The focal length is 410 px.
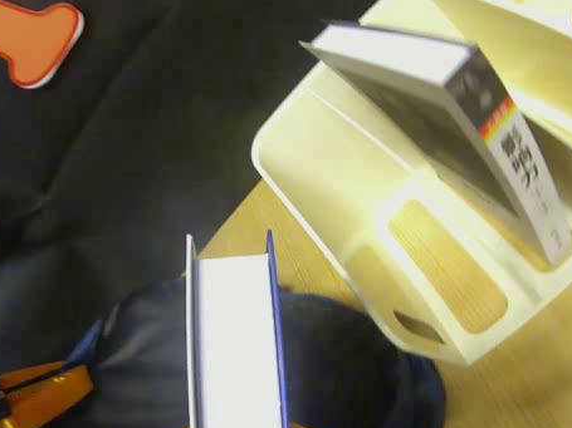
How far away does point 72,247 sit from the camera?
1.744 ft

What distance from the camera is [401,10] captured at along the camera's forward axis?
0.317 metres

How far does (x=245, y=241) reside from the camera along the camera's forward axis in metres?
0.623

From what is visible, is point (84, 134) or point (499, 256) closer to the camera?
point (499, 256)

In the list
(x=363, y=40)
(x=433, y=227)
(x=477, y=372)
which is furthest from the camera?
(x=433, y=227)

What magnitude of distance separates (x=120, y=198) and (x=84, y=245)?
98 millimetres

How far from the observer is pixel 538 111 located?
0.367 metres

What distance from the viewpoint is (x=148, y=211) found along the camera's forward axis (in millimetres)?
576

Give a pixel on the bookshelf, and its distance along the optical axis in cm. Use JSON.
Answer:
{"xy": [462, 300], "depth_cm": 36.8}

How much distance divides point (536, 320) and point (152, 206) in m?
0.523

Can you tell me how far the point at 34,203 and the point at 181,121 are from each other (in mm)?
236

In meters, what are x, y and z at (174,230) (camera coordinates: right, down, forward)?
(-0.175, 0.028, 0.618)

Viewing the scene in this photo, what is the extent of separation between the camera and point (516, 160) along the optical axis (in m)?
0.207

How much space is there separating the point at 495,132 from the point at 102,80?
40.9cm

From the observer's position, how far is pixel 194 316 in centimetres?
13.2

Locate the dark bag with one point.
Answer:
(355, 363)

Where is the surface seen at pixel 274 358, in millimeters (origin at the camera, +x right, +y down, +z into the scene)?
(-3, 53, 124)

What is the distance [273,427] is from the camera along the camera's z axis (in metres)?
0.111

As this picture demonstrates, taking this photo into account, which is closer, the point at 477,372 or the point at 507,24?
the point at 507,24
